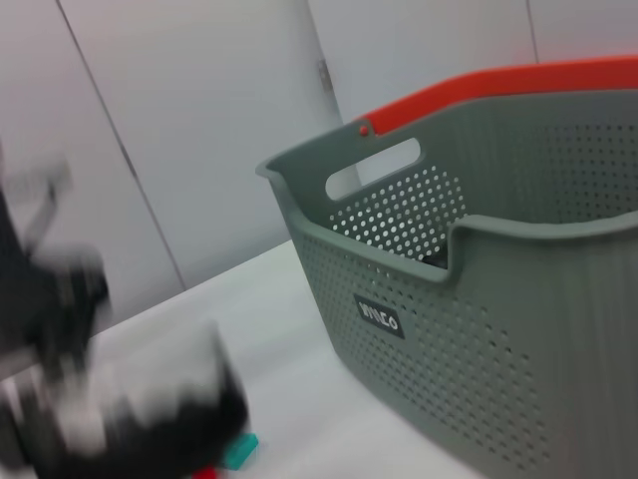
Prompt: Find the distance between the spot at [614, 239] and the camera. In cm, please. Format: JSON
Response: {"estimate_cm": 23.0}

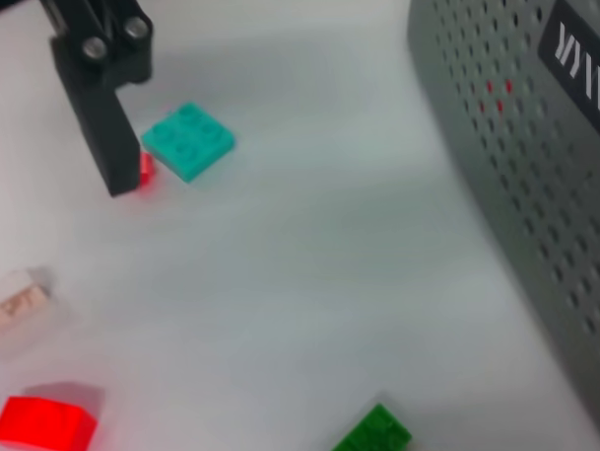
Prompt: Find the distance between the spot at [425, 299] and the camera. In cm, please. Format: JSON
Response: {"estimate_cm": 24.3}

